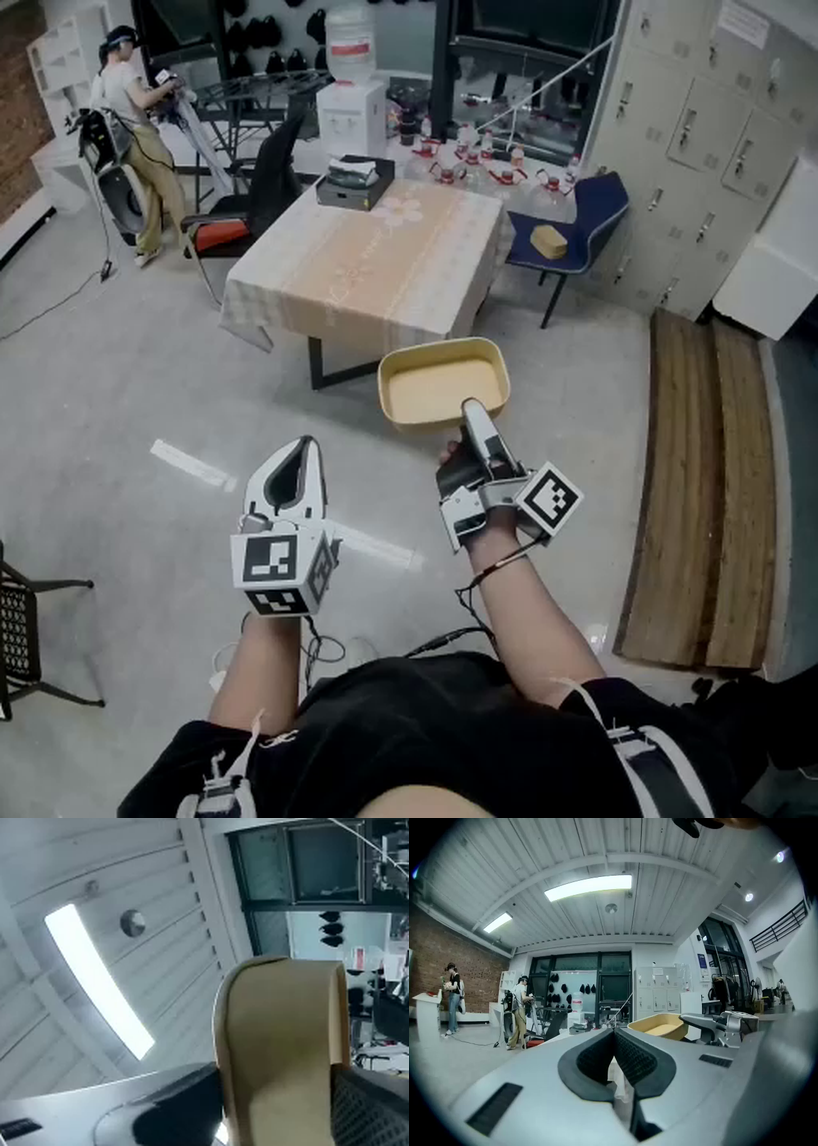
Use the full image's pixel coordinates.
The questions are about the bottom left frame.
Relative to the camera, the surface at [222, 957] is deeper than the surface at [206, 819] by 114 centimetres.
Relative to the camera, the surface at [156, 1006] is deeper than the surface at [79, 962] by 125 centimetres.
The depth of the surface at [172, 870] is 284 centimetres.
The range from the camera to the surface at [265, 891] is 325 centimetres.
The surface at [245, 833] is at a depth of 287 centimetres.
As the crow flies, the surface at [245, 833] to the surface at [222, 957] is 200 centimetres.
